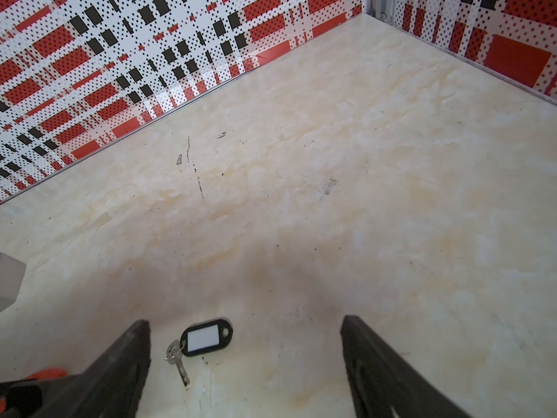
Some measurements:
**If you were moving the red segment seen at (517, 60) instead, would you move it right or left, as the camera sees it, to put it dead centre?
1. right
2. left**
2.

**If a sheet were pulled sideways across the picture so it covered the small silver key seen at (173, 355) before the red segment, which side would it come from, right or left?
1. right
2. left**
2.

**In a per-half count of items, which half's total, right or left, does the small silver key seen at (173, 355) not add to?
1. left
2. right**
2.

